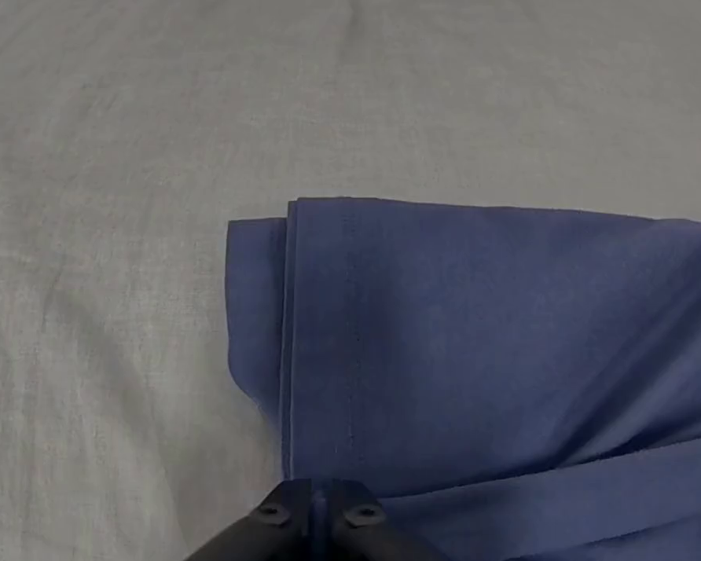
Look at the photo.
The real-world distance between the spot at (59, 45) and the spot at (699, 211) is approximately 451 mm.
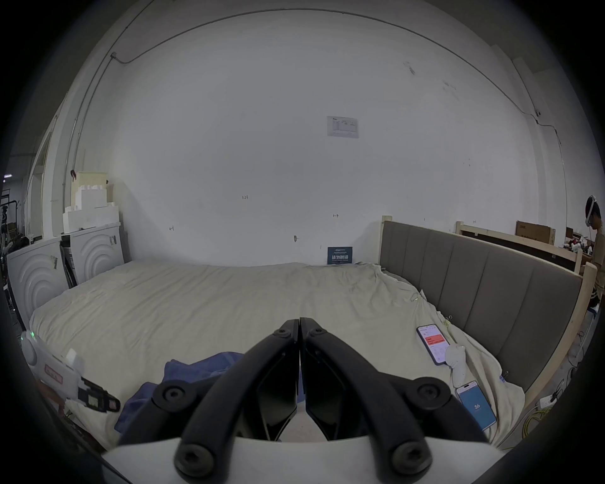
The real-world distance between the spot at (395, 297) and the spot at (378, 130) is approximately 1133 mm.
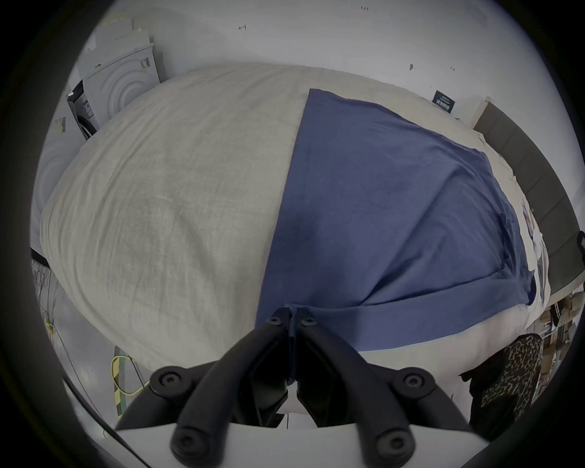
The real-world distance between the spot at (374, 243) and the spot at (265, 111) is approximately 270 mm.
